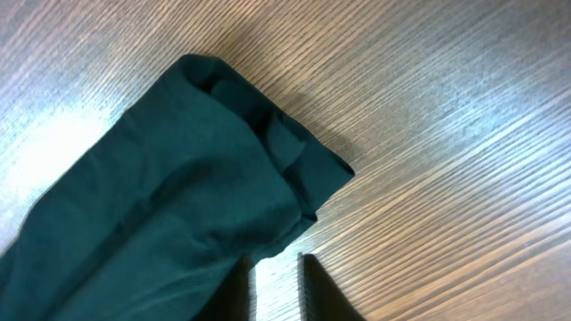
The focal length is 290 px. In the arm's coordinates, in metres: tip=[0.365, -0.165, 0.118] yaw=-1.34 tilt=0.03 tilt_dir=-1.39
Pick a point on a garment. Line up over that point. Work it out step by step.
Garment: at (201, 184)
Going straight down, the gripper lands at: (278, 139)
Offset right in the picture ≈ -0.057 m
Offset up in the picture ≈ -0.035 m
Picture right, in the arm's axes = (cos(yaw), sin(yaw)) = (cos(-1.34), sin(-1.34)) = (0.229, -0.973)
Picture up, in the arm's axes = (-sin(yaw), cos(yaw)) = (0.973, 0.229)
Move = offset right × picture right + offset up × picture up = -0.057 × (0.229, -0.973) + (-0.035) × (0.973, 0.229) = (-0.047, 0.047) m
Target = tip + move = (0.365, -0.165) + (-0.047, 0.047) = (0.318, -0.118) m
Distance to move = √((-0.047)² + 0.047²) = 0.066 m
Lined up already (within 0.02 m)? 0.066 ≥ 0.02, so no
